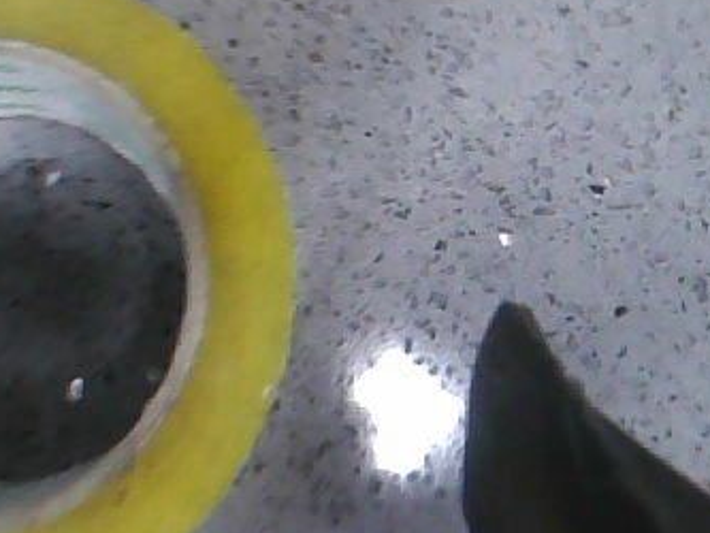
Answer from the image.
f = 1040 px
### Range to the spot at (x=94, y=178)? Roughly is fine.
22 cm.

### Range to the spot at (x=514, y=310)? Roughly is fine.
12 cm.

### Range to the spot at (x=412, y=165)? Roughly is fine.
23 cm.

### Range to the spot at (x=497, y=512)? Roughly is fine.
11 cm.

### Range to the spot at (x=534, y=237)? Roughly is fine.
23 cm.

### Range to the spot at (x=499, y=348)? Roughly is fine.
12 cm.

